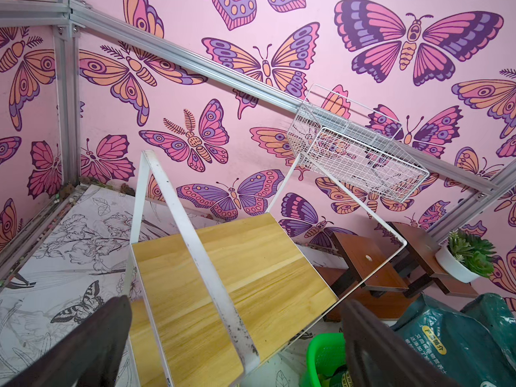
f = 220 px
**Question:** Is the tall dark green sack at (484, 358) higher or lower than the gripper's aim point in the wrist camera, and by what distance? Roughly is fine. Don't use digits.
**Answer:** Nineteen centimetres down

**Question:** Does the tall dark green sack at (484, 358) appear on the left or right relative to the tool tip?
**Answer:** Right

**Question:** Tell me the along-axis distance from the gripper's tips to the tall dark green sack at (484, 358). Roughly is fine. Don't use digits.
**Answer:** Eight centimetres

